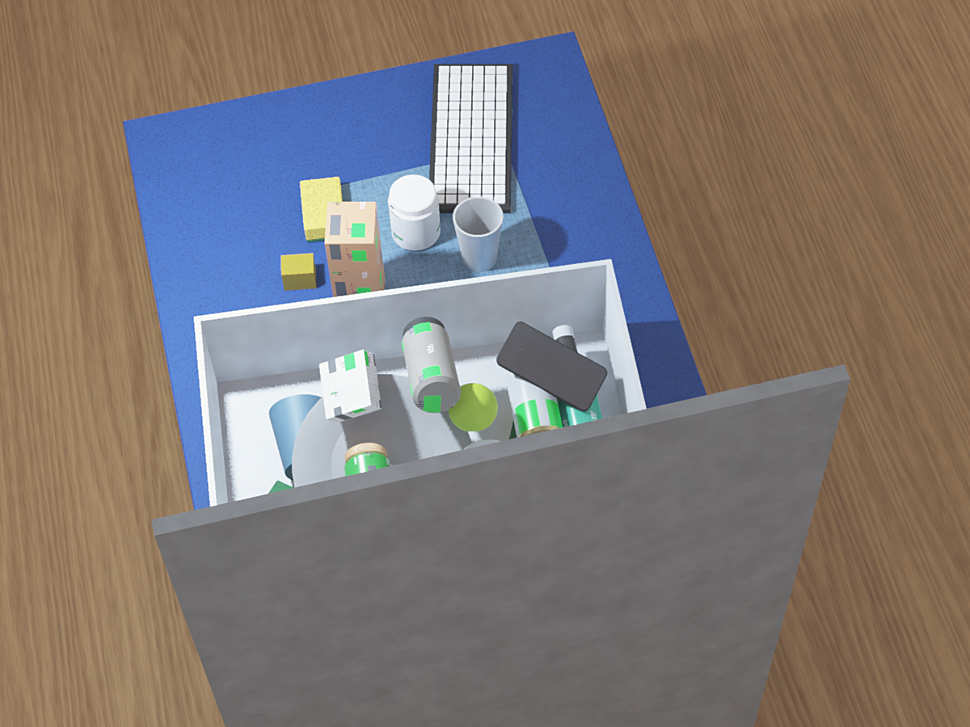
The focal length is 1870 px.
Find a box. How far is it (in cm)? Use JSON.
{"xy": [350, 386], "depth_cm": 258.4}
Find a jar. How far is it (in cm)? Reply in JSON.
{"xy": [414, 212], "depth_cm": 281.9}
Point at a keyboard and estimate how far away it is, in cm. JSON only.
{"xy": [471, 133], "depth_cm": 300.7}
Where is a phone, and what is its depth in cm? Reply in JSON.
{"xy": [551, 366], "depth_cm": 264.6}
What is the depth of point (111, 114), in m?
4.023
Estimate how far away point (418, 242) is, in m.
2.879
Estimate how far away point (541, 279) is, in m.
2.682
